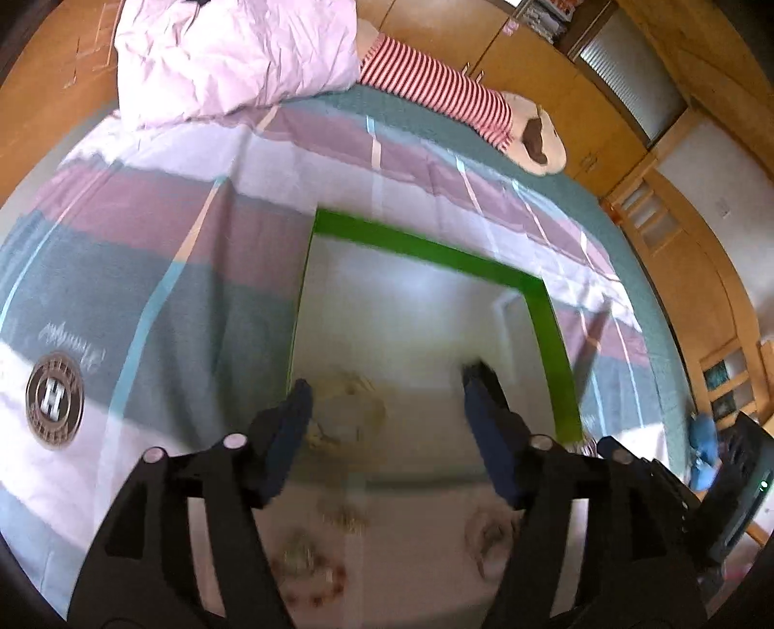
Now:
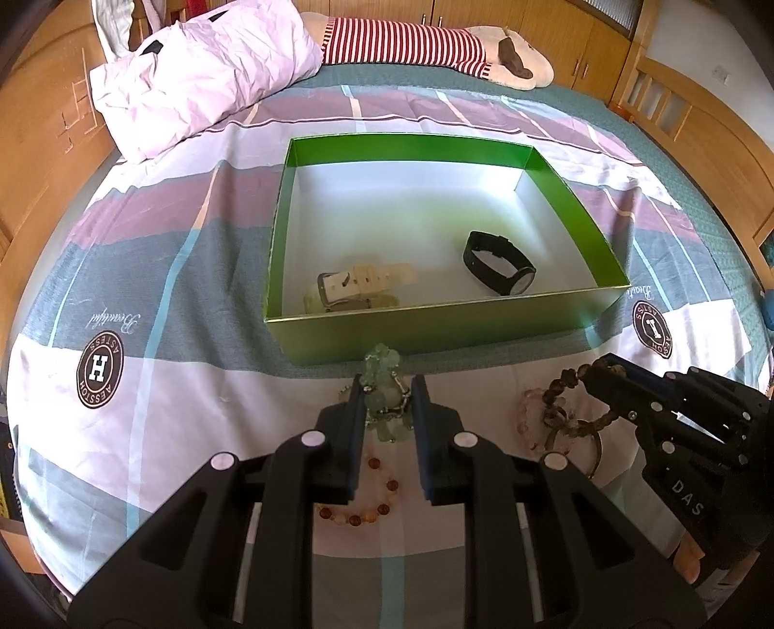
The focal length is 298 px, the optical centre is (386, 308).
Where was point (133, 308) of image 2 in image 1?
[97, 339]
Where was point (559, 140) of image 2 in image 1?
[554, 245]
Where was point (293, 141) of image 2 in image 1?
[319, 209]
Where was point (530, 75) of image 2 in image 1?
[544, 161]
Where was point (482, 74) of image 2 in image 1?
[500, 146]
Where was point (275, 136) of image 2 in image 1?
[288, 164]
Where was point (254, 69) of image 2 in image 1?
[288, 68]
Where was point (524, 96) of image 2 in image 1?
[534, 185]
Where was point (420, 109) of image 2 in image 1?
[437, 177]
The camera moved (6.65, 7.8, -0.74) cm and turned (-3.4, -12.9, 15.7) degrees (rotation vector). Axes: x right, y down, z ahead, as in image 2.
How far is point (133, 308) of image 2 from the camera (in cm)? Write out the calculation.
Match in image 1: (97, 339)
Lens distortion: too large to triangulate
Depth ≈ 22.0 cm
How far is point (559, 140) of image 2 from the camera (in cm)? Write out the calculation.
Match in image 1: (554, 245)
Lens distortion: too large to triangulate
Depth ≈ 49.0 cm
